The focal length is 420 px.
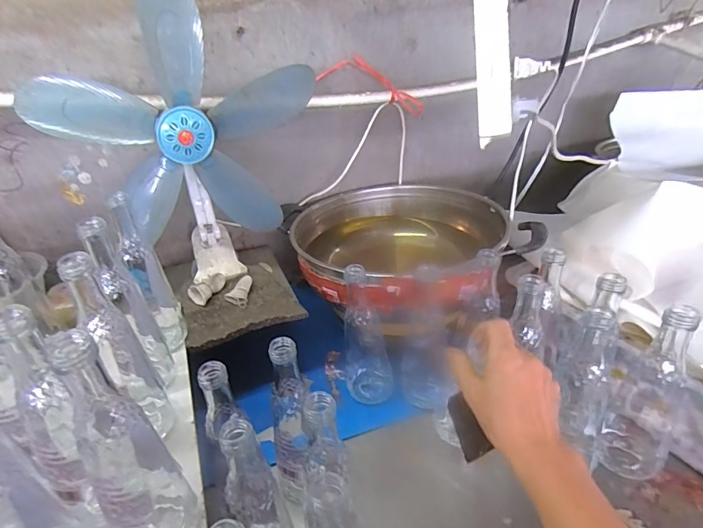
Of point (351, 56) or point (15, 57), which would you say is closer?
point (15, 57)

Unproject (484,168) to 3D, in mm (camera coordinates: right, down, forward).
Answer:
(282, -207, 949)

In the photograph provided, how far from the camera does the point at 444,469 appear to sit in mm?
527

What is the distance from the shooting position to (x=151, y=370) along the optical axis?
408 millimetres

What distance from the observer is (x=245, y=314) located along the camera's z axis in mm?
599

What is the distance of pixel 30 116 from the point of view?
0.492 m

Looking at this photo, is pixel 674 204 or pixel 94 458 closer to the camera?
pixel 94 458

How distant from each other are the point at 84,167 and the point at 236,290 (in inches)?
12.42

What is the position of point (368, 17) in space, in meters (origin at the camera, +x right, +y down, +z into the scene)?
(0.024, -0.406, 0.703)

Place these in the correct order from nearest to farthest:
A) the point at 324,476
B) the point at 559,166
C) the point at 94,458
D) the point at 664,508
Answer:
the point at 94,458 → the point at 324,476 → the point at 664,508 → the point at 559,166

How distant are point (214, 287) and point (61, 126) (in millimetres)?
295

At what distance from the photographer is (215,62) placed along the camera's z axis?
636 millimetres

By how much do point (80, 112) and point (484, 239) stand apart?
1.969 feet

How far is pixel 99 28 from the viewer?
56.2 cm

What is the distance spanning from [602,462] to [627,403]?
0.076m

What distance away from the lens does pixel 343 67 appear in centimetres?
72.1

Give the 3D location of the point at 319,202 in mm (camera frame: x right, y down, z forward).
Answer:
(-63, -116, 796)

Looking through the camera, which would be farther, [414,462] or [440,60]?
[440,60]

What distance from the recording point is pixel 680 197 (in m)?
0.583

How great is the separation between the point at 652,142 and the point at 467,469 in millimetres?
699

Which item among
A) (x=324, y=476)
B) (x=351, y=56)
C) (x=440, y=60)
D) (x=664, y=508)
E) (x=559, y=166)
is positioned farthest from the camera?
(x=559, y=166)

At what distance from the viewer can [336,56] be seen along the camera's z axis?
710 mm

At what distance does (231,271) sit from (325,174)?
0.899 ft
